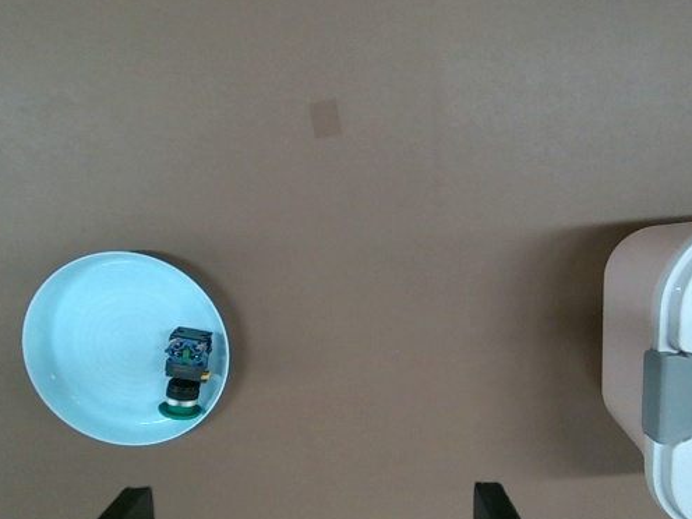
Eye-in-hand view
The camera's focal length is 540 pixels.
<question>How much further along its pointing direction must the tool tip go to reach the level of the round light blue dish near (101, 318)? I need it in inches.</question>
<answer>13.1in</answer>
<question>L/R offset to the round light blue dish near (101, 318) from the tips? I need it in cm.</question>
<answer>22.1cm to the left</answer>
